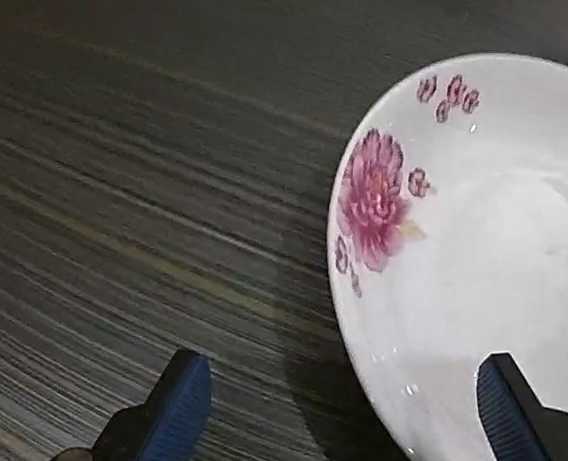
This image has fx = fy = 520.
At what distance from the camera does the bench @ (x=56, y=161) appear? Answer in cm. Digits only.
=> 18
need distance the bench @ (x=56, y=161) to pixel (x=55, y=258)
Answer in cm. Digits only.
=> 4
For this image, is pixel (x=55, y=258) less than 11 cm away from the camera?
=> no
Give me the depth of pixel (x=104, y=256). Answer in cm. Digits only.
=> 16
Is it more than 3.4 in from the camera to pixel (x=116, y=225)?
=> yes
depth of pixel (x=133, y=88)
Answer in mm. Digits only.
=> 199
